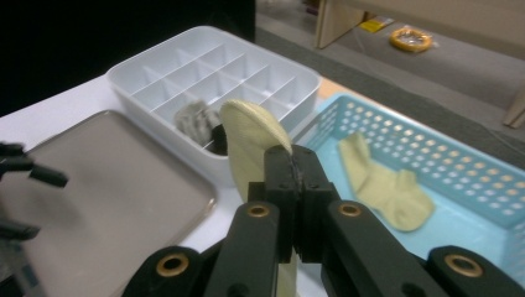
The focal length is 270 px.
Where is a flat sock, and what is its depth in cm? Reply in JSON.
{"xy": [388, 188], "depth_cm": 38.7}
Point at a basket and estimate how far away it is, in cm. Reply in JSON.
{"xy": [457, 167], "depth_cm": 35.4}
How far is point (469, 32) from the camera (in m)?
1.285
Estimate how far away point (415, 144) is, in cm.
37.6
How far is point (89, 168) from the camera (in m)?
0.421
